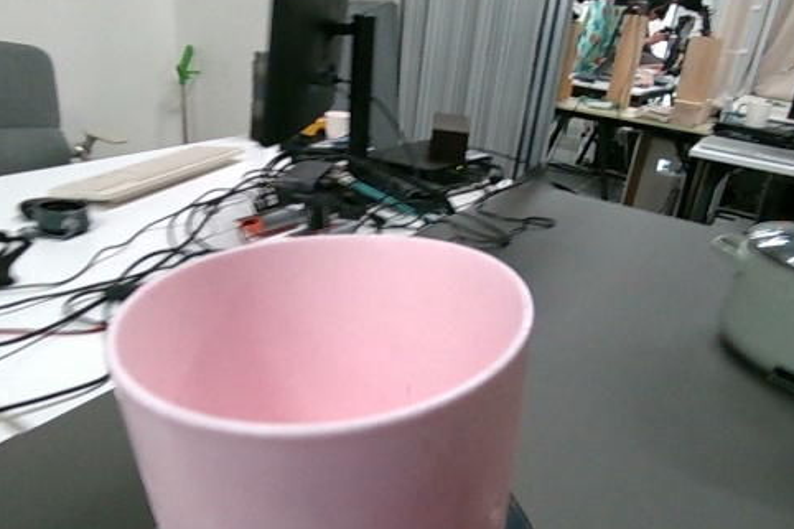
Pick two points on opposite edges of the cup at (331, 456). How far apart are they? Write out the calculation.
Real size ≈ 5.9 cm
Opposite edges: (135, 456), (513, 456)
Size in the image = 513 − 135 = 378 px
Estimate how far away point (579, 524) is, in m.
0.49
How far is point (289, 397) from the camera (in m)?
0.15
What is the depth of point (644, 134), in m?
2.71
